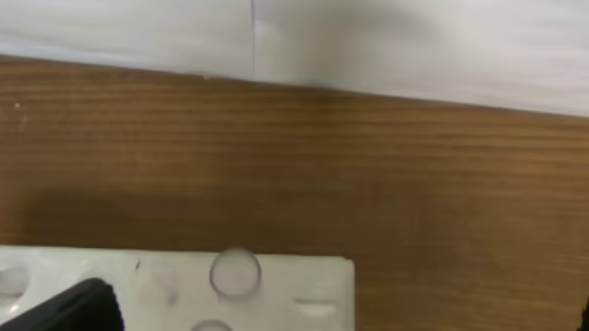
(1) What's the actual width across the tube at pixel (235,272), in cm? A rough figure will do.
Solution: 2
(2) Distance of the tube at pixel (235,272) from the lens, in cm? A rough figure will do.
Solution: 21
